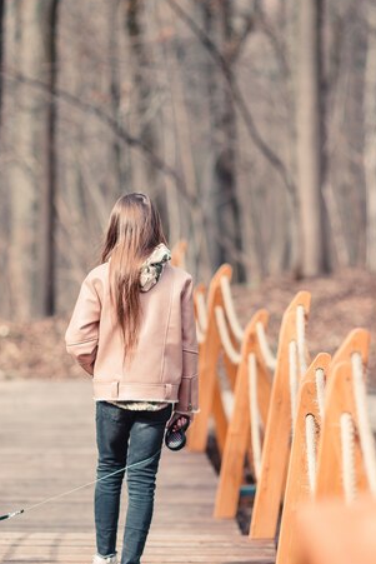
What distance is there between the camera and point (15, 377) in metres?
22.6

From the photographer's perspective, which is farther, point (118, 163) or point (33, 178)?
point (118, 163)

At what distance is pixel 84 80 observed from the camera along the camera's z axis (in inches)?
1655

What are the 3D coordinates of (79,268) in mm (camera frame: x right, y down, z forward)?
(-2372, -300, 45328)

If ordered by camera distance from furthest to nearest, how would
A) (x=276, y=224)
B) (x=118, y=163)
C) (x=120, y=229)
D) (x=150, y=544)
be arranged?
1. (x=276, y=224)
2. (x=118, y=163)
3. (x=150, y=544)
4. (x=120, y=229)

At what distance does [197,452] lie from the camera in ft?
49.6

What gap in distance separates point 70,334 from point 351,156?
45.9m

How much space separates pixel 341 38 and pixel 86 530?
35.4 metres

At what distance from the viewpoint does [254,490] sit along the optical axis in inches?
509

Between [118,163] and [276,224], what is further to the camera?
[276,224]

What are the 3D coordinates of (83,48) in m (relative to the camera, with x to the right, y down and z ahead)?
(-2.05, -4.55, 40.47)

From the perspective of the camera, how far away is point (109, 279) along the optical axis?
8776 mm

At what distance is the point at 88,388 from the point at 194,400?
11.1 m

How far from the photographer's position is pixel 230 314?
13.4m

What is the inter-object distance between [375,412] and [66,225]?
1052 inches

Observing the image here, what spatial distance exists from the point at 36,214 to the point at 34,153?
1209mm

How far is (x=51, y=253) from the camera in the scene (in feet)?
96.4

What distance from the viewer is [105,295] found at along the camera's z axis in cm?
881

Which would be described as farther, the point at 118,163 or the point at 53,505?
the point at 118,163

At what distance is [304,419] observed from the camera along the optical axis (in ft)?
26.2

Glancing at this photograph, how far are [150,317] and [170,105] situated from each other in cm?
3414

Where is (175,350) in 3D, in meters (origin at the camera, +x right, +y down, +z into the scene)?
(-0.05, 0.29, 8.85)

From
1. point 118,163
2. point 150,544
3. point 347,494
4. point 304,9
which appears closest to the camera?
point 347,494
